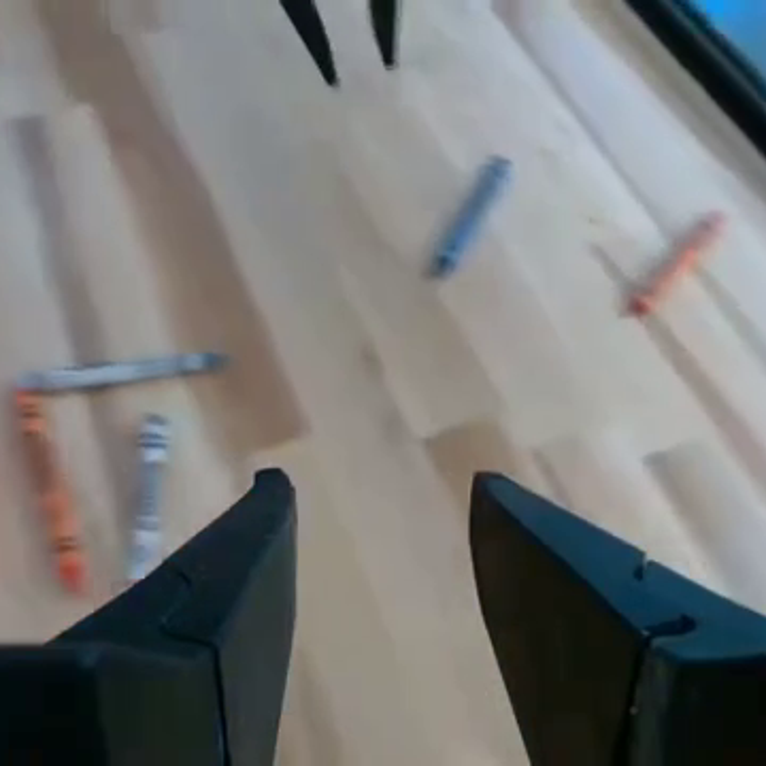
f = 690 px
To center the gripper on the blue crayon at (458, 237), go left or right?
right
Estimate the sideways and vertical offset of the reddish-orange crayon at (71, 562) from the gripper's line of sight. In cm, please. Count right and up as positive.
-10.9, -10.0
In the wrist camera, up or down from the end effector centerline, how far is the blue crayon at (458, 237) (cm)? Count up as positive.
+0.1
